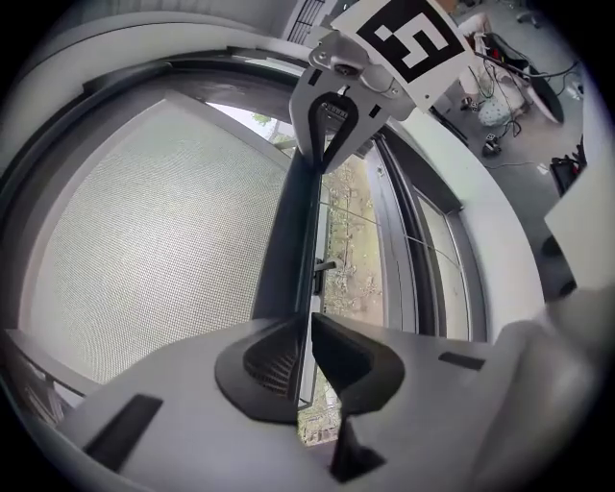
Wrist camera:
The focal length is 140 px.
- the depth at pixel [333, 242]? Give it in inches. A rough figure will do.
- 20 in
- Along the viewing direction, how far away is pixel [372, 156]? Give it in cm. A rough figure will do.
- 43 cm
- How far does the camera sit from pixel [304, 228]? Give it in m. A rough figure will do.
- 0.14 m
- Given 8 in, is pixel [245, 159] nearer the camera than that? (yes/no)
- no
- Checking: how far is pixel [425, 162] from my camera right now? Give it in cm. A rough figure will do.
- 47 cm
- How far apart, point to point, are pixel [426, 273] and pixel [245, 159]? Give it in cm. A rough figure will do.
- 58 cm
